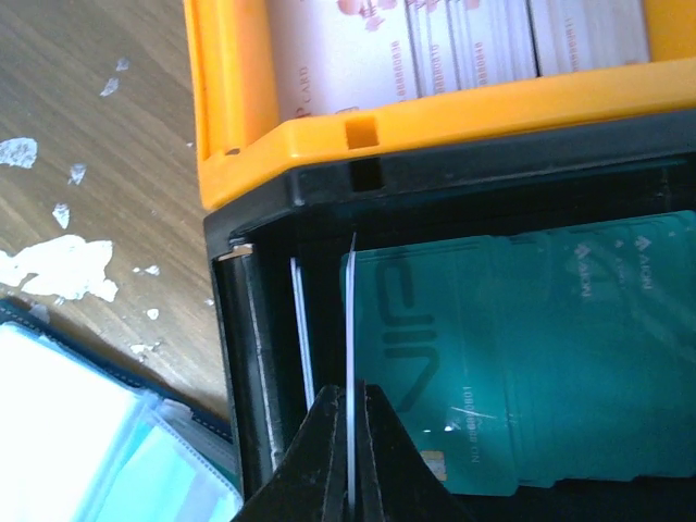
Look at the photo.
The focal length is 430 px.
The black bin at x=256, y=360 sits 126 millimeters from the camera.
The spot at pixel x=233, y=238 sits 124 millimeters from the camera.
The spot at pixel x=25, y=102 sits 183 millimeters from the camera.
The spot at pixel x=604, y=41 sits 146 millimeters from the camera.
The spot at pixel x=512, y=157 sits 89 millimeters from the camera.
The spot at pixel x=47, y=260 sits 180 millimeters from the camera.
